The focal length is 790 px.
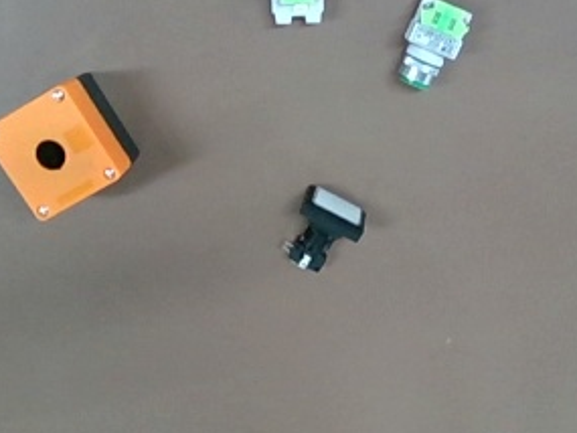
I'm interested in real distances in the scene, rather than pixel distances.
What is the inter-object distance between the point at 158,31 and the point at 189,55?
2.9 cm

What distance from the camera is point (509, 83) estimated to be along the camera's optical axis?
58.2cm

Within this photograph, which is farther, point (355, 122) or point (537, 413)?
point (537, 413)

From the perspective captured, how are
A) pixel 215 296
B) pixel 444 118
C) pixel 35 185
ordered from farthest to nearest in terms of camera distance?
pixel 215 296 → pixel 444 118 → pixel 35 185

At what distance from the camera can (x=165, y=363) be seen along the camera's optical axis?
0.673 meters

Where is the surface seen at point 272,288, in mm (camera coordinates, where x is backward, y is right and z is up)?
(-646, -13, -58)

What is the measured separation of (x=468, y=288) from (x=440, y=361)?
2.72 inches

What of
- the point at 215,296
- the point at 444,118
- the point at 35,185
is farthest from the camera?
the point at 215,296

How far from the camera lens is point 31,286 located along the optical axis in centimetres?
65.4

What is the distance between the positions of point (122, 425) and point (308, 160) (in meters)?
0.288

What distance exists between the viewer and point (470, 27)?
569 mm

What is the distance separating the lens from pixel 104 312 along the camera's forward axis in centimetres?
65.9

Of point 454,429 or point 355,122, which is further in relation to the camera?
point 454,429

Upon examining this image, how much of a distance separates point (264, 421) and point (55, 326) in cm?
19.4

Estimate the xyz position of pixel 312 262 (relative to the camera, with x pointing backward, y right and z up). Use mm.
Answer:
(-621, 19, -35)

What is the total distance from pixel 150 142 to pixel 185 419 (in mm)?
246

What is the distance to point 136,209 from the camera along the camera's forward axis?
0.628 metres

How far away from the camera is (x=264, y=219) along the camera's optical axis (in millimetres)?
627

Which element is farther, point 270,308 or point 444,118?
point 270,308

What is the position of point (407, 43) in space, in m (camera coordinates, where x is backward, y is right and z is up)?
(-0.575, 0.089, 0.129)

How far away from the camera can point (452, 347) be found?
2.153 feet

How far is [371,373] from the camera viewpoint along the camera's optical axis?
667 mm

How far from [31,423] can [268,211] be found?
286mm
